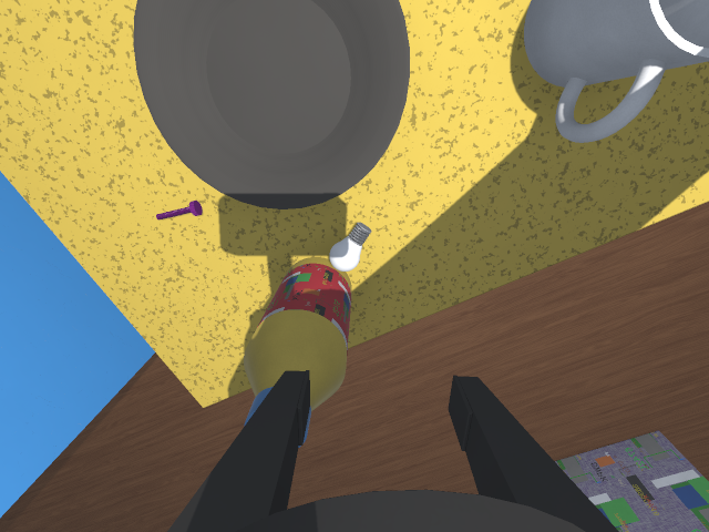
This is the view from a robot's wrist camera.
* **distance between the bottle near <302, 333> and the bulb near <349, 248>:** 9.4 cm.
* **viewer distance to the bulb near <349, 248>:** 26.4 cm.
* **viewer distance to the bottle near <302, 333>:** 18.9 cm.
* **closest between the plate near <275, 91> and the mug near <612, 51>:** The mug.
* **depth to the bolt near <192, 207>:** 26.6 cm.
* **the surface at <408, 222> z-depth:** 27.7 cm.
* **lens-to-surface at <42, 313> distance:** 51.3 cm.
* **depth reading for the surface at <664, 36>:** 13.7 cm.
